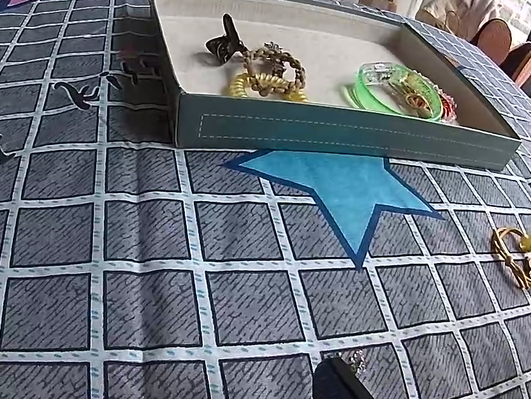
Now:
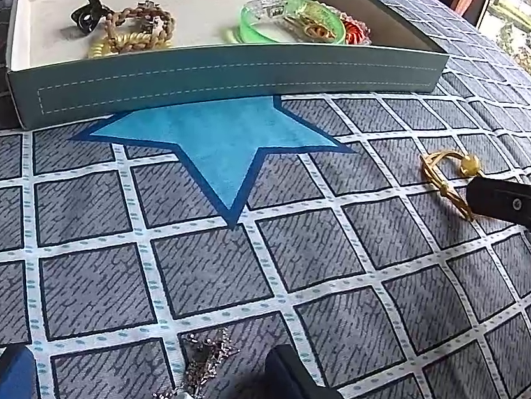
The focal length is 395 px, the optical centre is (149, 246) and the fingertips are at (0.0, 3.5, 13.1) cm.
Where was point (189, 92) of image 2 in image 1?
[322, 143]
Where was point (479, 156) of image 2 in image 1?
out of view
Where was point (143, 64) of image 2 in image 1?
[289, 111]
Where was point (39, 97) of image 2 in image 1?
[201, 122]
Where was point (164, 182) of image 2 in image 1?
[305, 221]
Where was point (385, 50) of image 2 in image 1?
[472, 131]
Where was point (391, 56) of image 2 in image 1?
[476, 137]
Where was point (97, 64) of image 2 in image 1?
[253, 104]
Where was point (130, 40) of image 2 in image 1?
[270, 82]
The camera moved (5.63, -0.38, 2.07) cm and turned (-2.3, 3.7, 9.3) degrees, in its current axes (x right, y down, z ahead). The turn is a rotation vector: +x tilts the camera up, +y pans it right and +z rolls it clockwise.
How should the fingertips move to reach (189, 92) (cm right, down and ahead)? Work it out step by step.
Same point in image 1: (322, 143)
Lens distortion: too large to triangulate
Depth by eye ≈ 19.4 cm
Right of the camera ≈ 2.1 cm
Down from the camera ≈ -8.1 cm
Offset = (right, down, depth) - fingertips = (2.1, -8.1, 19.4) - (0.0, 3.5, 13.1) = (2.1, -11.6, 6.3) cm
If I closed now, would that point be between the fingertips? no
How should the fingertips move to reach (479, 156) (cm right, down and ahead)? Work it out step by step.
Same point in image 1: out of view, so can't triangulate
Depth by eye ≈ 18.8 cm
Right of the camera ≈ 21.9 cm
Down from the camera ≈ -6.0 cm
Offset = (right, down, depth) - fingertips = (21.9, -6.0, 18.8) - (0.0, 3.5, 13.1) = (21.9, -9.5, 5.7) cm
If I closed now, would that point be between the fingertips? no
